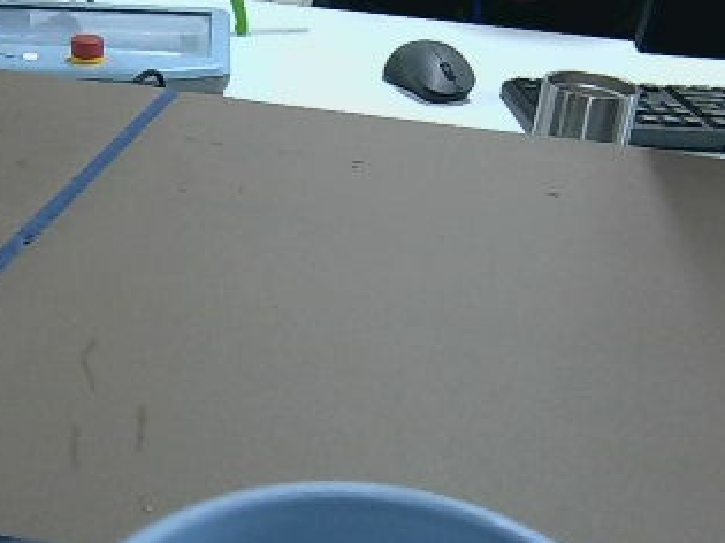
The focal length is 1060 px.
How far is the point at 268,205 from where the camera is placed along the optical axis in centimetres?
49.8

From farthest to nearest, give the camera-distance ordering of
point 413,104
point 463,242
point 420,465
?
point 413,104 → point 463,242 → point 420,465

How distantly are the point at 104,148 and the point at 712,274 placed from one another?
0.299 meters

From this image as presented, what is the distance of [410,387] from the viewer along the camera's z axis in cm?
37.0

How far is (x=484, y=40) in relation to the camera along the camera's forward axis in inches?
48.69

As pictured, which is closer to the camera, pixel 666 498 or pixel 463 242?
pixel 666 498

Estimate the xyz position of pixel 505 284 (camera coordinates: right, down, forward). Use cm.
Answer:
(5.9, 0.5, 44.9)

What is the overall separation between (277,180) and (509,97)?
52.8 centimetres

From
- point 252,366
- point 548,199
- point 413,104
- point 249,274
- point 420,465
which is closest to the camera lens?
point 420,465

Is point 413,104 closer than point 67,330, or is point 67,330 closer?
point 67,330

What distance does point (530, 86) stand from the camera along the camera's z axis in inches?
40.02

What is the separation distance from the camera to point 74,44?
2.980 ft

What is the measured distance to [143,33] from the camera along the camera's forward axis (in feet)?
3.348

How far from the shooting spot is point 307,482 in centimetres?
31.7

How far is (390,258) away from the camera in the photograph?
18.12 inches

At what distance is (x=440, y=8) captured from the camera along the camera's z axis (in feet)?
4.846

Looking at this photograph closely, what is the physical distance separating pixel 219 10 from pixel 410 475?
86.7 cm

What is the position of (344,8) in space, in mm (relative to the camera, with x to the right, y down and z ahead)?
(-27, -364, 1488)

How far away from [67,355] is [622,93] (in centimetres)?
41.1

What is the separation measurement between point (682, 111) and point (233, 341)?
27.47 inches

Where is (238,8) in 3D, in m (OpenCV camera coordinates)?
(-0.135, -0.286, 1.158)

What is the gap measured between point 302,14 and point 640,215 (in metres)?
0.810
